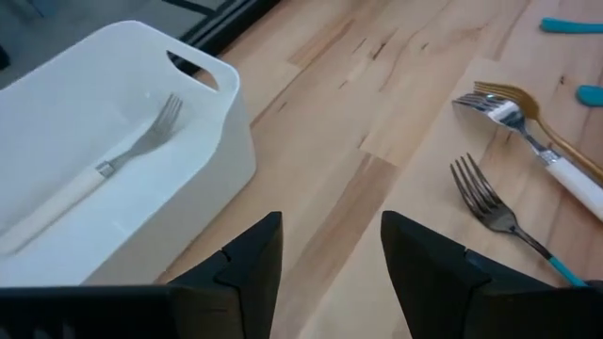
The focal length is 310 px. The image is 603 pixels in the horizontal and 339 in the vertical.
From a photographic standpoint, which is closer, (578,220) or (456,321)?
(456,321)

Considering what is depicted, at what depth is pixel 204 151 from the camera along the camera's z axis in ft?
0.82

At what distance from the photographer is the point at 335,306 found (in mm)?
182

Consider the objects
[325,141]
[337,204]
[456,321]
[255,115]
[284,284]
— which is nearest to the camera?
[456,321]

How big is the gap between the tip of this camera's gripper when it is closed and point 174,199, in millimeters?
103

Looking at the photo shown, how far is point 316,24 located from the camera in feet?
1.09

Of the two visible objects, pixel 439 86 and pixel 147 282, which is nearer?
pixel 147 282

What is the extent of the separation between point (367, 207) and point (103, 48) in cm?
22.4

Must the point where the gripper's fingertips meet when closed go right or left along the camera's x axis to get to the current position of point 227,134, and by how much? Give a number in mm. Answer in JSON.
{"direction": "left", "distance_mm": 55}

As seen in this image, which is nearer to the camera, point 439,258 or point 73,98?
point 439,258

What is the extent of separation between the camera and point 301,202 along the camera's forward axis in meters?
0.22

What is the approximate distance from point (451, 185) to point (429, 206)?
2.5 cm

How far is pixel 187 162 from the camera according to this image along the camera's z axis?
9.71 inches

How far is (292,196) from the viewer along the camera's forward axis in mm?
224

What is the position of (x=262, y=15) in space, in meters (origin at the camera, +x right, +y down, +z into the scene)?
(-0.049, -0.181, 0.350)

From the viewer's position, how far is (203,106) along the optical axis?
24.3 centimetres

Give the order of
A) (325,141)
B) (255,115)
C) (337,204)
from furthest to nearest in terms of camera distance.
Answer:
1. (255,115)
2. (325,141)
3. (337,204)

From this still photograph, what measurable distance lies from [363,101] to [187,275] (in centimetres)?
23.1

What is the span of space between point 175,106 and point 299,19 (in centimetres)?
17.5

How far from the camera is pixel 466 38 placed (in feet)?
0.96

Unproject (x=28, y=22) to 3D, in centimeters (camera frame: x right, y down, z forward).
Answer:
(-189.5, -103.3, 208.2)

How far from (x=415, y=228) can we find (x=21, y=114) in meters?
0.26

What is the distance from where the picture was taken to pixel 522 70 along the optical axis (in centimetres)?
26.4

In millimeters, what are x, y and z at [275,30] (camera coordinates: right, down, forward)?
(-32, -155, 332)

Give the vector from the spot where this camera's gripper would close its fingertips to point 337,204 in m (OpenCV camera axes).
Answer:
(0.013, 0.004, 0.107)

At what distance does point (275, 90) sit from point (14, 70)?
2344mm

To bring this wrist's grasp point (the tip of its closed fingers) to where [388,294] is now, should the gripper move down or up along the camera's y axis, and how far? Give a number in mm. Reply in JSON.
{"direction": "down", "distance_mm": 54}
